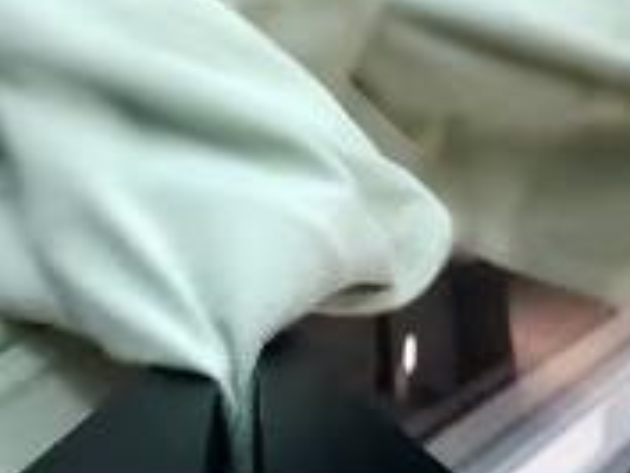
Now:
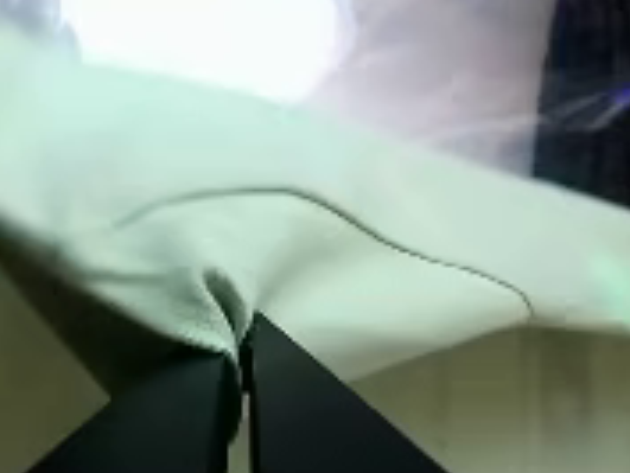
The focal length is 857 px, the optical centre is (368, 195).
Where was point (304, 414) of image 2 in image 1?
on the gripper
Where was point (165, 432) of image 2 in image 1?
on the gripper
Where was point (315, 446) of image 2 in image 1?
on the gripper
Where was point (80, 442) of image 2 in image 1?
on the gripper
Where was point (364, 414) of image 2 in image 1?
on the gripper
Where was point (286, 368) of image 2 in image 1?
on the gripper
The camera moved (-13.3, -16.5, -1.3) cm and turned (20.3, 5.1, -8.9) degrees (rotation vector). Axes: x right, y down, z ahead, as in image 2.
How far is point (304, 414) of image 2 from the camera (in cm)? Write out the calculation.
In image 1: it moves with the camera, so can't triangulate
Estimated depth ≈ 11.6 cm
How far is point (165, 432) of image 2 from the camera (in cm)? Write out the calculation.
In image 1: it moves with the camera, so can't triangulate
Estimated depth ≈ 10.9 cm
